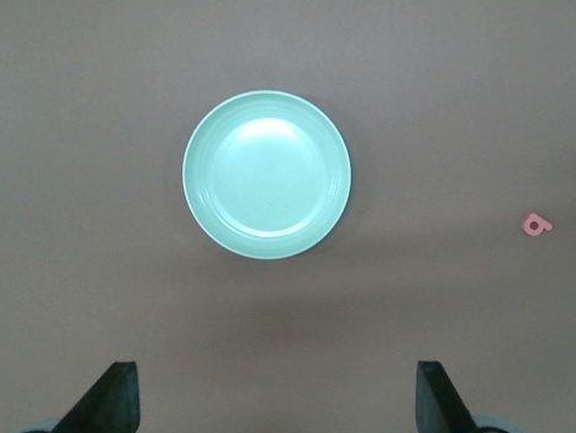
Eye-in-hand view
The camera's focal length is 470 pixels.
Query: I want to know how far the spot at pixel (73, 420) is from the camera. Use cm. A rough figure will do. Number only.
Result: 12
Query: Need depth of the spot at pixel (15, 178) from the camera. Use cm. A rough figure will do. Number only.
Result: 59
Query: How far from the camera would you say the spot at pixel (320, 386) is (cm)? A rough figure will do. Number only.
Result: 61
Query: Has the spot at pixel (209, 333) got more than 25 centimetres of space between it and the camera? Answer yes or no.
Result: yes
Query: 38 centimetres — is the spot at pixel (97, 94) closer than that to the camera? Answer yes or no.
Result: no
